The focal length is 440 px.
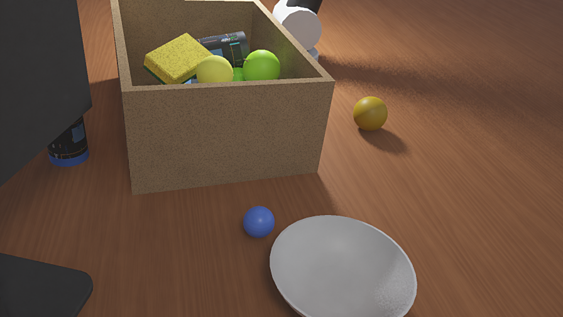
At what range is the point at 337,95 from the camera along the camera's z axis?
3.282ft

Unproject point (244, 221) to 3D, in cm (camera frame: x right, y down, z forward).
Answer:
(-5.1, 8.4, 59.7)

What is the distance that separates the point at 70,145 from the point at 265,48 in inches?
16.55

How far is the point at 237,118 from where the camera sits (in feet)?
2.09

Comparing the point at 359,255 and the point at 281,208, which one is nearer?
the point at 359,255

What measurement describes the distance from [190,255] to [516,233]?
0.49 metres

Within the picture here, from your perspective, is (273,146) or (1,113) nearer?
(1,113)

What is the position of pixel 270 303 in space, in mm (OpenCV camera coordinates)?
(-13, 172, 526)

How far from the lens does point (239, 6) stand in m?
0.94

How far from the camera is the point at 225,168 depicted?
68.2 centimetres

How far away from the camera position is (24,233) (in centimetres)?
57.1

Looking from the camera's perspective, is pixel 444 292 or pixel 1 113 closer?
pixel 1 113

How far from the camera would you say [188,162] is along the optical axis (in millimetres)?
652

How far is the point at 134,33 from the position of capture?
0.90 m

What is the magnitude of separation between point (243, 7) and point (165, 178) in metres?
0.46

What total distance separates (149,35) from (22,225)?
479 mm

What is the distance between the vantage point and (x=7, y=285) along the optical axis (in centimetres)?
49.3
